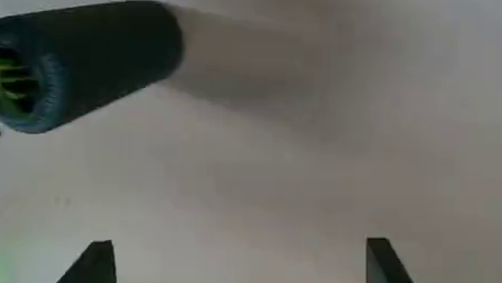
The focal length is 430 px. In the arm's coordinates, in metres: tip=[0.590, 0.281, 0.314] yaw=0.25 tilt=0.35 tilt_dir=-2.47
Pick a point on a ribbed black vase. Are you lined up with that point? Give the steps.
Ribbed black vase: pixel (86, 56)
Where the gripper would land: (356, 71)
Gap right in the image ≈ -0.199 m
Gap up in the image ≈ 0.033 m
Image right, in the arm's axes = (cos(yaw), sin(yaw)) = (cos(0.25), sin(0.25)) = (0.969, 0.247)
Image up, in the arm's axes = (-sin(yaw), cos(yaw)) = (-0.247, 0.969)
Move = gap right · image right + gap up · image up = -0.199 · (0.969, 0.247) + 0.033 · (-0.247, 0.969) = (-0.201, -0.017) m
Goal = tip + move = (0.590, 0.281) + (-0.201, -0.017) = (0.389, 0.264) m
Distance to move = √((-0.201)² + (-0.017)²) = 0.202 m
Lined up (within 0.02 m)? 0.202 ≥ 0.02, so no
